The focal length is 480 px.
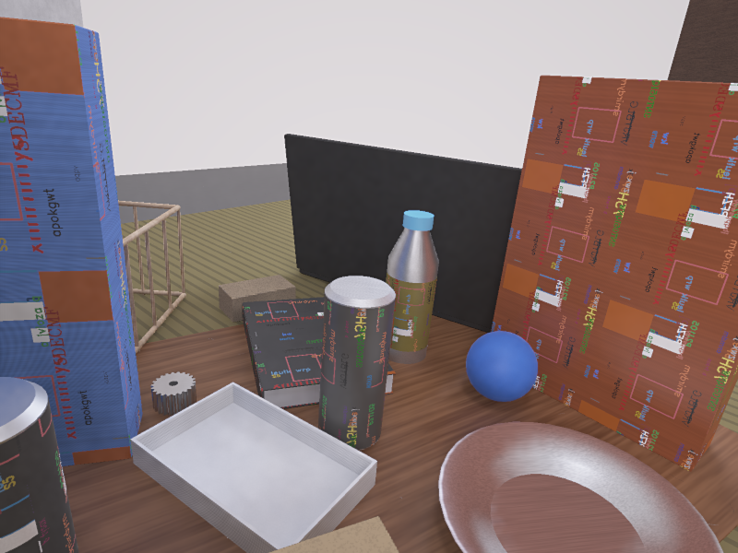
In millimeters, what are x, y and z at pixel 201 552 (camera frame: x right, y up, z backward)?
(-103, -169, -295)

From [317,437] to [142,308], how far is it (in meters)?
0.34

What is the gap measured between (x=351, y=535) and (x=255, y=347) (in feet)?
0.88

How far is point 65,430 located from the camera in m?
0.34

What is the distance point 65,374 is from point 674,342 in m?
0.45

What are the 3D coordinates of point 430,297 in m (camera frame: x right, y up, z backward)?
(0.063, -0.021, -0.497)

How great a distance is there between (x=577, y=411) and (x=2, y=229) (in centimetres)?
47.7

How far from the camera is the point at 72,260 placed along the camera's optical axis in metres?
0.30

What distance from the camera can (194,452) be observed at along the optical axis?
368 millimetres

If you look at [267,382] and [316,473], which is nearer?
[316,473]

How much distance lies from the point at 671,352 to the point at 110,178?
439 mm

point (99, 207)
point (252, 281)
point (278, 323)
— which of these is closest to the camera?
point (99, 207)

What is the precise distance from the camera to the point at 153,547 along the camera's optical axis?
0.30 m

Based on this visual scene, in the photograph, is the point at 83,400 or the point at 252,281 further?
the point at 252,281

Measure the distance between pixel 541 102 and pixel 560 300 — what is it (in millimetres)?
180

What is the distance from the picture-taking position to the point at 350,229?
2.116 feet

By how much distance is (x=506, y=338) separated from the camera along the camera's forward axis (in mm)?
446

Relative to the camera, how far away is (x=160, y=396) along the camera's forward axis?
40.6 centimetres

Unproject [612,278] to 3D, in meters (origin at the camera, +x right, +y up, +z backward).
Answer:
(0.208, -0.002, -0.412)

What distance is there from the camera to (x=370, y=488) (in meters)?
0.35

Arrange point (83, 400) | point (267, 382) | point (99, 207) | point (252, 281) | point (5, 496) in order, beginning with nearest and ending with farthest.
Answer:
point (5, 496)
point (99, 207)
point (83, 400)
point (267, 382)
point (252, 281)

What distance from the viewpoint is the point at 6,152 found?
0.879 feet
